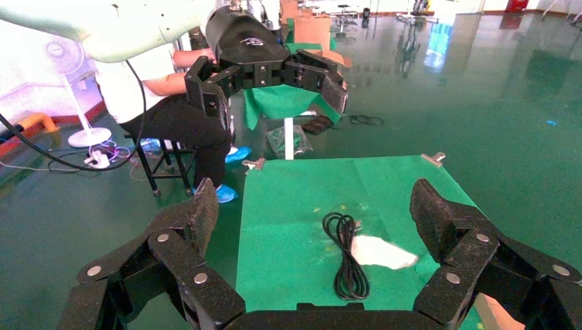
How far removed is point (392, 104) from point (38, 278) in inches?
106.64

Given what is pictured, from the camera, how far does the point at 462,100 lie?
9.127 feet

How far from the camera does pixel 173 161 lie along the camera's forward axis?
209.0 centimetres

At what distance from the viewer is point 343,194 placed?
806mm

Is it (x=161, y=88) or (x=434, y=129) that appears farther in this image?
(x=434, y=129)

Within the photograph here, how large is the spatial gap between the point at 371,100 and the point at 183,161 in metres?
1.760

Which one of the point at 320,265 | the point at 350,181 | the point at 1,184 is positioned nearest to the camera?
the point at 320,265

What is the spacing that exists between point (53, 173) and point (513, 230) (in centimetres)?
285.3

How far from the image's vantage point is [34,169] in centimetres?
211.8

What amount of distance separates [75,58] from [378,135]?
2.429 metres

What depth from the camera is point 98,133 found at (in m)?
2.414

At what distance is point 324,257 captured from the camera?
2.077 feet

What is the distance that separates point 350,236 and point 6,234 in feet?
6.338

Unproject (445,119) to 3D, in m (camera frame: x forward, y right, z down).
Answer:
(2.459, 1.255, -0.404)

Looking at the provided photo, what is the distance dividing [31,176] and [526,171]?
328.3 centimetres

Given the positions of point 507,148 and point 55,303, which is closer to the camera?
point 55,303

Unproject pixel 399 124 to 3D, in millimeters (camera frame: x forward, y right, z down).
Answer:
(2415, 863, -357)

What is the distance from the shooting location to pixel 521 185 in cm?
175.7

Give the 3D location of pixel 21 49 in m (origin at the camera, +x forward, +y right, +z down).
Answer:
(2.301, -2.102, -0.922)

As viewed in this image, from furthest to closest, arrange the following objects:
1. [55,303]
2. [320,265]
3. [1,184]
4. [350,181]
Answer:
[1,184]
[55,303]
[350,181]
[320,265]

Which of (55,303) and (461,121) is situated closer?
(55,303)

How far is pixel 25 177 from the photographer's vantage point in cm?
204.4

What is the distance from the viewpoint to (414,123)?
2409 mm
